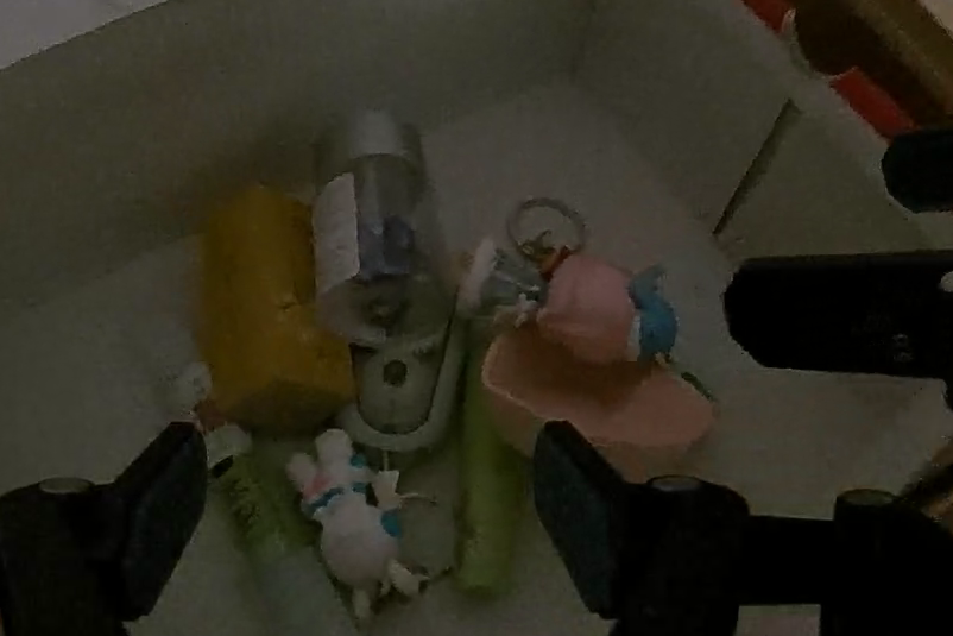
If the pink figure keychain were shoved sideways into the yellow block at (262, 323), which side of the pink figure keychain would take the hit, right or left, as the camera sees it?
left
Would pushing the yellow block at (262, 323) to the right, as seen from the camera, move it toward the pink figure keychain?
yes
